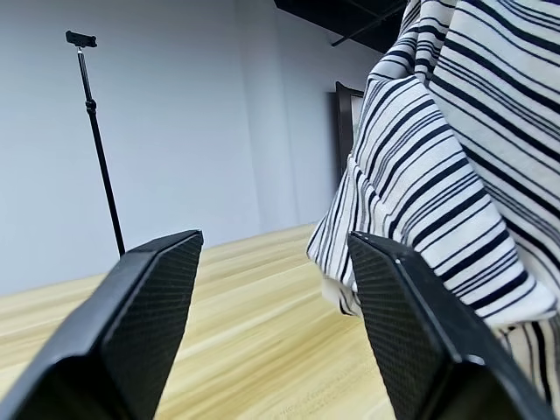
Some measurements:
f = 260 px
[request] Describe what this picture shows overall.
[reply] Two dark gripper fingers reach in from the bottom edge over a light surface with a wood-grain look. On the right hangs a piece of white cloth with dark stripes, and on the left a slim black pole stands in front of a plain pale wall. Part of the dark ceiling is visible at the top.
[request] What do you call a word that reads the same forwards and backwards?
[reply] A word that reads the same in both directions is called a palindrome.
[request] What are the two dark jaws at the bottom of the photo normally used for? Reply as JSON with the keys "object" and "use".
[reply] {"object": "gripper jaws", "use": "grasping and holding things"}
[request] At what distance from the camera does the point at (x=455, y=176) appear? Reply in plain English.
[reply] The distance between the lens and the point at (x=455, y=176) is 10.9 centimeters.
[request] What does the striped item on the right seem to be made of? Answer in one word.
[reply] Fabric
